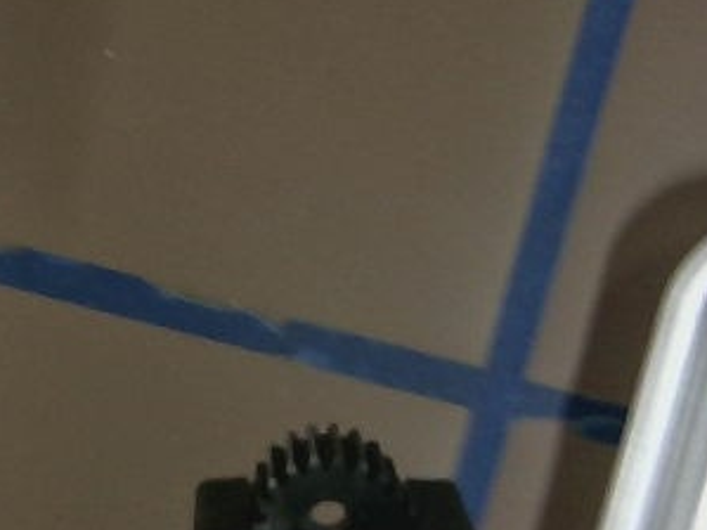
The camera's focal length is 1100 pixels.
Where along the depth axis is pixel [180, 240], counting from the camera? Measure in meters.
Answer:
0.244m.
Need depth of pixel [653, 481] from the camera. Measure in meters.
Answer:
0.271m.
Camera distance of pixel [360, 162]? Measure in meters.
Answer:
0.245m.
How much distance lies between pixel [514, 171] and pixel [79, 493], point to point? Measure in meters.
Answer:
0.124m.
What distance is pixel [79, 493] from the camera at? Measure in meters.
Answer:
0.257m.
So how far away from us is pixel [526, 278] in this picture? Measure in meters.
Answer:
0.257m.
